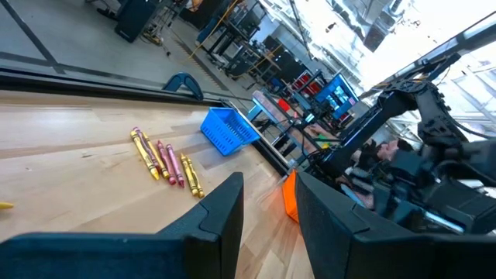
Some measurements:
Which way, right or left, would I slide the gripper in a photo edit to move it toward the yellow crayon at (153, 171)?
left
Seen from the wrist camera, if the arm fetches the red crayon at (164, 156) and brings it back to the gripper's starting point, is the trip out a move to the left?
yes
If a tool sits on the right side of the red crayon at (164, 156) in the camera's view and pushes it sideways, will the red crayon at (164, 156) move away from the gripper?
yes
